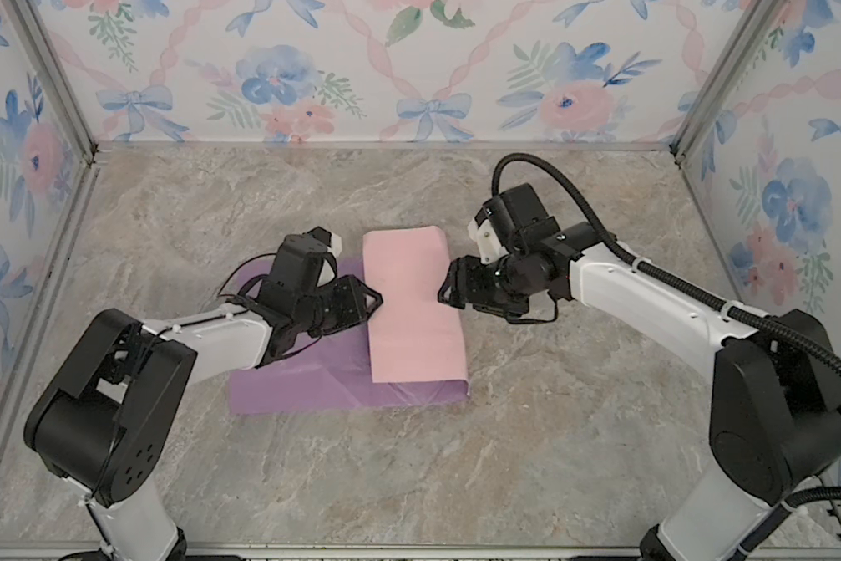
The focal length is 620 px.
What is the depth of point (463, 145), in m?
1.28
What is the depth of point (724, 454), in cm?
51.2
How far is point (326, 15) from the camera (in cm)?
106.7
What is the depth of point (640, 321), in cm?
58.5
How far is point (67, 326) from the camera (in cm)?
99.5
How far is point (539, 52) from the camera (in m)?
1.13
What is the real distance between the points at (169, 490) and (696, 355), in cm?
66.4
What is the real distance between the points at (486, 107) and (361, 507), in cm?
76.1
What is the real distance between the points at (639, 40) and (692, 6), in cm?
9.4
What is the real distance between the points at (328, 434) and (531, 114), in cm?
73.3
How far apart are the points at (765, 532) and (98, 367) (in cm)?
60.5
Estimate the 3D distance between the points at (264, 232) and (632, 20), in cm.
73.7
